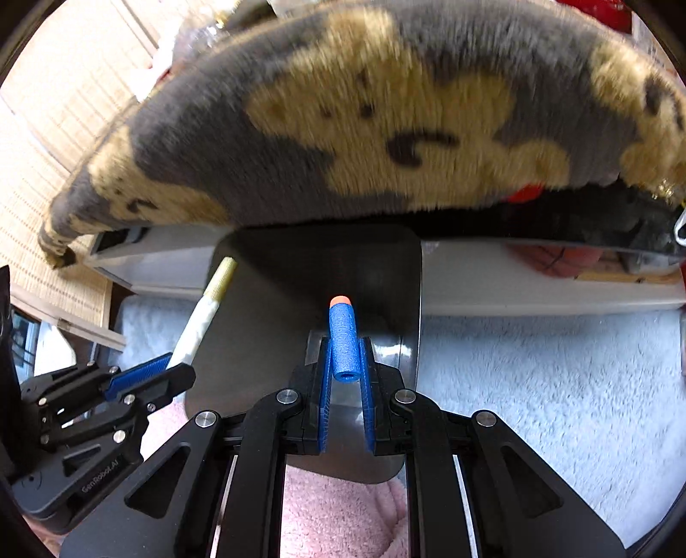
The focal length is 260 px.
**Question:** between the tube located at (201, 317) and pixel (404, 325) which is further from camera
**Answer:** pixel (404, 325)

**Question:** Pixel (275, 202): less than 300 mm from camera?
**Answer:** yep

**Question:** Can you tell how far pixel (251, 216) is from the camera, in millimeters?
**Answer:** 163 mm

**Question:** Please tell me the depth of pixel (477, 214) as seen from the camera. I need it in millimeters.
**Answer:** 186 mm

**Question:** Estimate how far the tube located at (201, 317) lies from pixel (404, 325) in the physical scene. I need it in millimeters.
**Answer:** 133 mm

**Question:** How far does the camera sit from pixel (294, 470), in millimeters?
**Answer:** 216 mm

